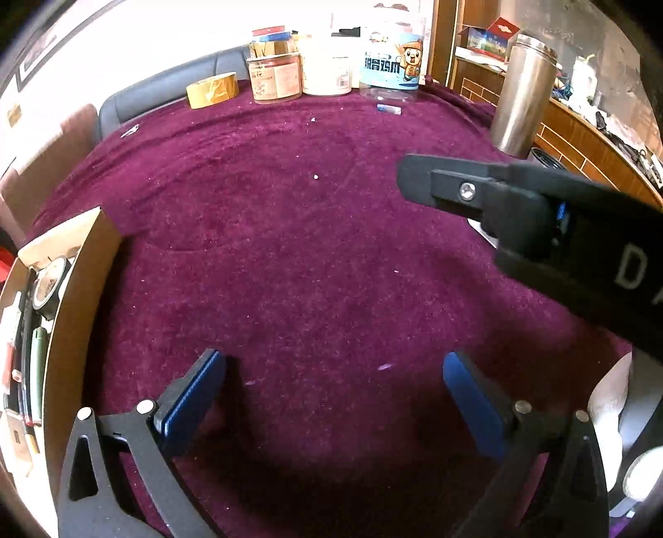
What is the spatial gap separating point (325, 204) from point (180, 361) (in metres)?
0.14

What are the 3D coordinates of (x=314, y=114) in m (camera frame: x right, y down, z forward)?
(-0.023, -0.211, 0.276)

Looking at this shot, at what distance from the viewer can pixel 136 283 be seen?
134 millimetres

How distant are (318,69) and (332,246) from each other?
332 mm

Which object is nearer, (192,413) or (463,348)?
(192,413)

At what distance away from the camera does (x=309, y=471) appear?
0.08 m

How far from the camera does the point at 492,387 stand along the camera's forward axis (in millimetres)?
73

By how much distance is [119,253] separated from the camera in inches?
5.91

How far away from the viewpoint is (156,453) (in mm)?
43

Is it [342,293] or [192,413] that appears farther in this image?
[342,293]

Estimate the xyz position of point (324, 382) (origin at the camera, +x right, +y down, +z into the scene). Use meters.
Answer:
(-0.004, 0.045, 0.107)

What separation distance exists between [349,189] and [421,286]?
0.09m

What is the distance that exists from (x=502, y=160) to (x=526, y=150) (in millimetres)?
62

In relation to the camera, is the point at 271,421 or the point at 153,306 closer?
the point at 271,421

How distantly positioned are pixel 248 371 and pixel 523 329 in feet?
0.50

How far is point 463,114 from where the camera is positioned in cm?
28.1

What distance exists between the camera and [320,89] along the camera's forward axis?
317mm

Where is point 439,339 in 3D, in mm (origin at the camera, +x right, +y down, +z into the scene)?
(54, 30, 117)

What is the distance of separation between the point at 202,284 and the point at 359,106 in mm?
312

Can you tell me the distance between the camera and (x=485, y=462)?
8.0 cm

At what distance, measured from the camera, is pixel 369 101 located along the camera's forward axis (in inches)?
12.19

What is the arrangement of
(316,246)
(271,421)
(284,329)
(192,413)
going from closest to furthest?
1. (192,413)
2. (271,421)
3. (284,329)
4. (316,246)

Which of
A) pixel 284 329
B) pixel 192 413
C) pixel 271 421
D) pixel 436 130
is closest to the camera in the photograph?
pixel 192 413
